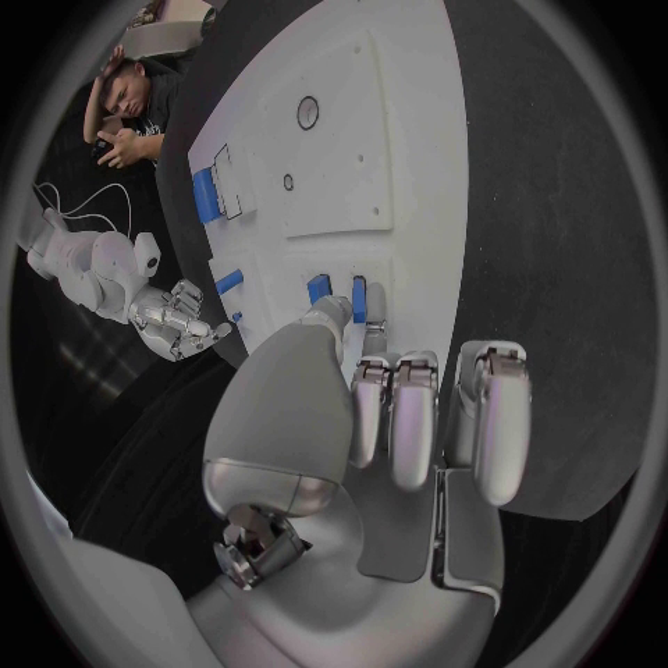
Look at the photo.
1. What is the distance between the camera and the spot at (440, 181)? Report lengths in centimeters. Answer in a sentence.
The camera sees the spot at (440, 181) at a depth of 9.1 centimetres.
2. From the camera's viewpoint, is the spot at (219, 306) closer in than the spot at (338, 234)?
no
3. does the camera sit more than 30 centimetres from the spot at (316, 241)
no
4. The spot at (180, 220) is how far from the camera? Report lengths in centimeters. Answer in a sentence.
The camera's distance to the spot at (180, 220) comes out to 36.4 centimetres.
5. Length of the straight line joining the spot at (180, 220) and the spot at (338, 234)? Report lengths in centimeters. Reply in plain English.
Straight-line distance, the spot at (180, 220) to the spot at (338, 234): 50.5 centimetres.
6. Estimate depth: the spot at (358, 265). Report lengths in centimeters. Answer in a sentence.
The camera is separated from the spot at (358, 265) by 14.3 centimetres.
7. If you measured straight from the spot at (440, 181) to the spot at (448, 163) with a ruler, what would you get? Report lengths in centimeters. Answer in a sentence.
A straight line from the spot at (440, 181) to the spot at (448, 163) would be 1.1 centimetres long.
